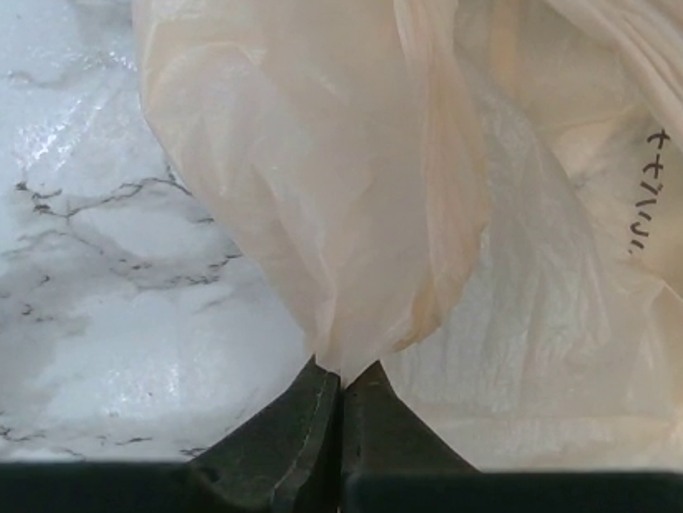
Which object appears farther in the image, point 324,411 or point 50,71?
point 50,71

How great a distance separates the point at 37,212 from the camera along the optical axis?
0.797 feet

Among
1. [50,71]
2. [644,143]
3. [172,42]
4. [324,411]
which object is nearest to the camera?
[324,411]

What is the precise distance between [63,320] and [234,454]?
19.1 centimetres

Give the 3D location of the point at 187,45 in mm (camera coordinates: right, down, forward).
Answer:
(-42, -58, 183)

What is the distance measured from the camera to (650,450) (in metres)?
0.240

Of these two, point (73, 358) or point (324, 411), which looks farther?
point (73, 358)

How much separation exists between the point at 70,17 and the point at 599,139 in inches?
8.04

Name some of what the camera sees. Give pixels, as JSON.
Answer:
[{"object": "plastic bag", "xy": [320, 151]}]

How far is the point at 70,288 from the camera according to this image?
24.9 cm

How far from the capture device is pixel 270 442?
3.41 inches

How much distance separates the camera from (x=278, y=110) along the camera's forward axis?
6.84 inches

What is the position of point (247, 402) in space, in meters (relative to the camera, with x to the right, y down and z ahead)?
(-0.038, 0.059, 0.262)

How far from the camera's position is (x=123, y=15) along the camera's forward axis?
235 mm

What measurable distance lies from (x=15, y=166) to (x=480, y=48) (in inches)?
6.94

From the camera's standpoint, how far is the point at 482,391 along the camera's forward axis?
238 mm

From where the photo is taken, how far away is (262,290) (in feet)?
0.839

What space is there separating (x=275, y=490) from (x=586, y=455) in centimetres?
20.3
